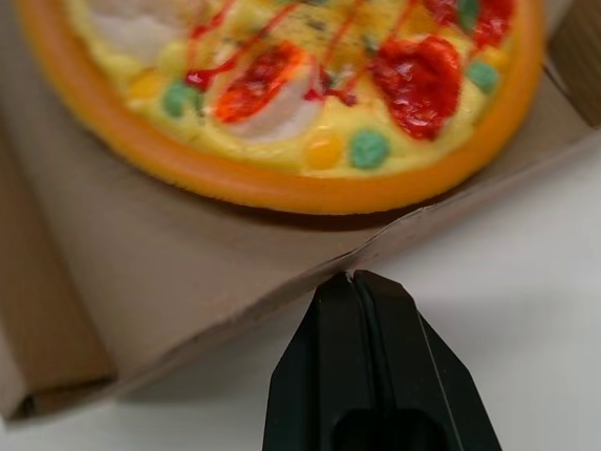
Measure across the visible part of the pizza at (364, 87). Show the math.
Physical size ≈ 12.0 cm
Opposite edges: (109, 87), (503, 87)
Size in pixels = 503 − 109 = 394 px
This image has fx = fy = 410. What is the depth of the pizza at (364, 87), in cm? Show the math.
Depth = focal length × physical size / size in pixels = 410 × 12.0 / 394 = 12.5 cm
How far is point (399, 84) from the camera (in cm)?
12.3
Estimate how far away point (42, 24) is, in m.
0.12
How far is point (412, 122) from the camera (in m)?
0.12
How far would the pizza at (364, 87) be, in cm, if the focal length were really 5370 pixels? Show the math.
Depth = focal length × physical size / size in pixels = 5370 × 12.0 / 394 = 163.6 cm
